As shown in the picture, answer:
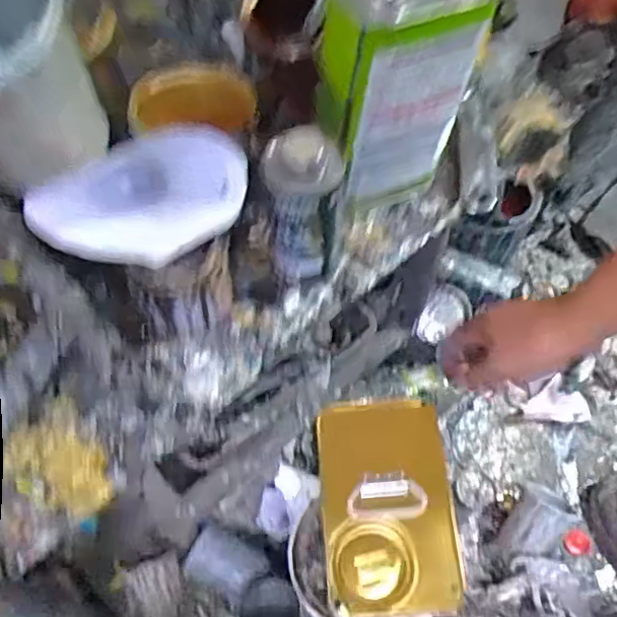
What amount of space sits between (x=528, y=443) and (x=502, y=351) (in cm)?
55.9

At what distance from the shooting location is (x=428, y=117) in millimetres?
449

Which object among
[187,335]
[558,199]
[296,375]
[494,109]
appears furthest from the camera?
[558,199]

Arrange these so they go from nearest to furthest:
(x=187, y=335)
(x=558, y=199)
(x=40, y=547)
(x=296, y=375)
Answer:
1. (x=40, y=547)
2. (x=187, y=335)
3. (x=296, y=375)
4. (x=558, y=199)

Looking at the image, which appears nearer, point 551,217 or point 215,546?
point 215,546

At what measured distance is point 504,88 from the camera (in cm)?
57.1

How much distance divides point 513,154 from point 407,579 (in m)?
0.369

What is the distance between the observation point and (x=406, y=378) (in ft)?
3.221

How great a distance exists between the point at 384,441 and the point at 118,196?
11.49 inches

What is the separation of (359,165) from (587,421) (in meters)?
0.734

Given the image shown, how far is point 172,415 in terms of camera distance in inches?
16.89

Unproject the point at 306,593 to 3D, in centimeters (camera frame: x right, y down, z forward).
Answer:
(-0.2, 32.0, 69.3)

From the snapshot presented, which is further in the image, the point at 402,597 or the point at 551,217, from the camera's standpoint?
the point at 551,217

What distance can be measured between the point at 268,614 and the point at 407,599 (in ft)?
1.342

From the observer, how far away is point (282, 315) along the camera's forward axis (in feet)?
1.535

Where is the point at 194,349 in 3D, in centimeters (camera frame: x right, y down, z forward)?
(-8.5, 3.1, 45.7)

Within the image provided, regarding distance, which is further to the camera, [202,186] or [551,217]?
[551,217]

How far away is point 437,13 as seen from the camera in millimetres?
368

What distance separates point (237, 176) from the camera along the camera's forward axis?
395 mm

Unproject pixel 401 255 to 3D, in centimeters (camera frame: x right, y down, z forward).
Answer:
(7.5, -4.3, 50.0)

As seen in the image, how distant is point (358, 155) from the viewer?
1.437ft

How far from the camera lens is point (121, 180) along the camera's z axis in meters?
0.392

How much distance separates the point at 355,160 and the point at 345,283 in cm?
10.0
